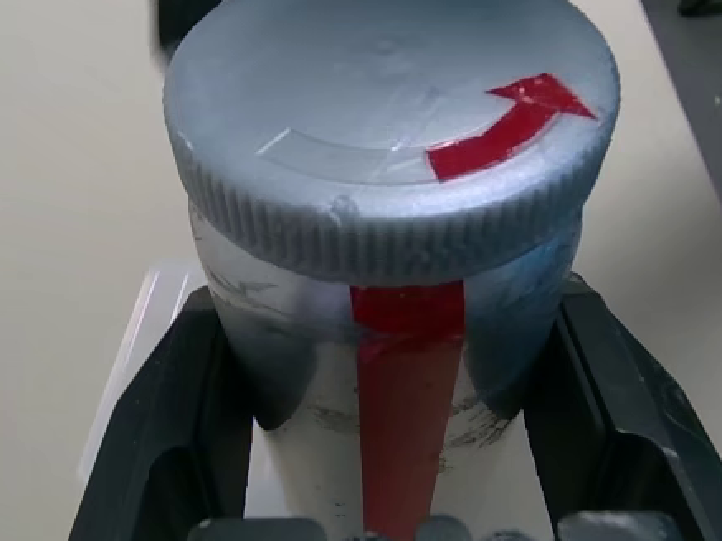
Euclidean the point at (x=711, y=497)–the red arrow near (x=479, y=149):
0.047 metres
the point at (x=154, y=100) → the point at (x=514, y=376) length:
0.375 metres
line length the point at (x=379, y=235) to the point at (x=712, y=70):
1.466 metres
